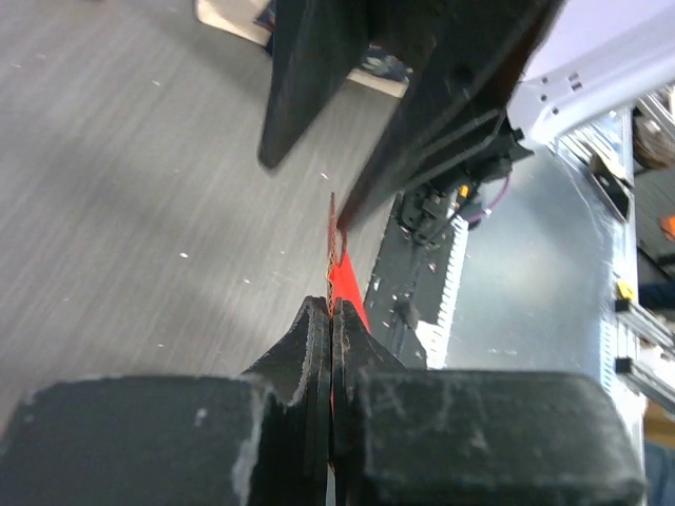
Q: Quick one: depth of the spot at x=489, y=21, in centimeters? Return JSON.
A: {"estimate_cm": 10.8}
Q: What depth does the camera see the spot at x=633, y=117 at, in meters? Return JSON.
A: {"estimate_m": 1.327}
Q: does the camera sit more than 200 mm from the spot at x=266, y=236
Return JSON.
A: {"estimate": true}
